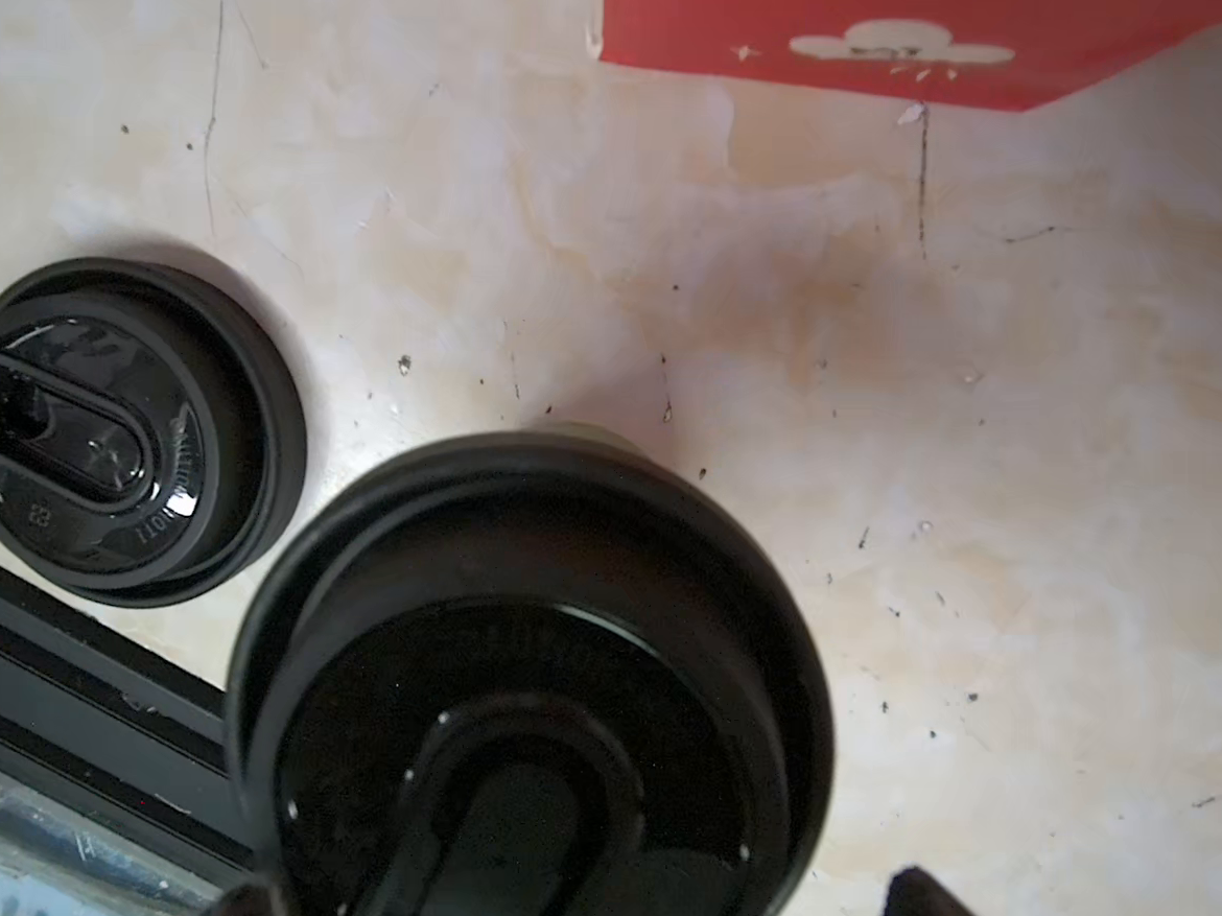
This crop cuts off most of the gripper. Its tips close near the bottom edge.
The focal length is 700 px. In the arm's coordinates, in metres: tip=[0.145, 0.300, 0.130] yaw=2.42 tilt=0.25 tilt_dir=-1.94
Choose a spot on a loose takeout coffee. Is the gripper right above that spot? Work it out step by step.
Loose takeout coffee: pixel (534, 744)
Where the gripper would land: (568, 911)
Error right in the image ≈ -0.003 m
Error up in the image ≈ 0.026 m
Image right, in the arm's axes = (cos(yaw), sin(yaw)) = (cos(2.42), sin(2.42)) = (-0.751, 0.661)
Image up, in the arm's axes = (-sin(yaw), cos(yaw)) = (-0.661, -0.751)
Move = error right * image right + error up * image up = -0.003 * (-0.751, 0.661) + 0.026 * (-0.661, -0.751) = (-0.015, -0.022) m
New position = tip + move = (0.145, 0.300) + (-0.015, -0.022) = (0.130, 0.278) m
Distance to move = sqrt((-0.015)^2 + (-0.022)^2) = 0.027 m
Lined up (within 0.02 m)? 0.027 >= 0.02, so no
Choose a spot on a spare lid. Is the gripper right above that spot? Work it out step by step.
Spare lid: pixel (116, 462)
Where the gripper would land: (568, 911)
Error right in the image ≈ -0.126 m
Error up in the image ≈ 0.041 m
Image right, in the arm's axes = (cos(yaw), sin(yaw)) = (cos(2.42), sin(2.42)) = (-0.751, 0.661)
Image up, in the arm's axes = (-sin(yaw), cos(yaw)) = (-0.661, -0.751)
Move = error right * image right + error up * image up = -0.126 * (-0.751, 0.661) + 0.041 * (-0.661, -0.751) = (0.068, -0.114) m
New position = tip + move = (0.145, 0.300) + (0.068, -0.114) = (0.213, 0.186) m
Distance to move = sqrt(0.068^2 + (-0.114)^2) = 0.133 m
Lined up (within 0.02 m)? 0.133 >= 0.02, so no
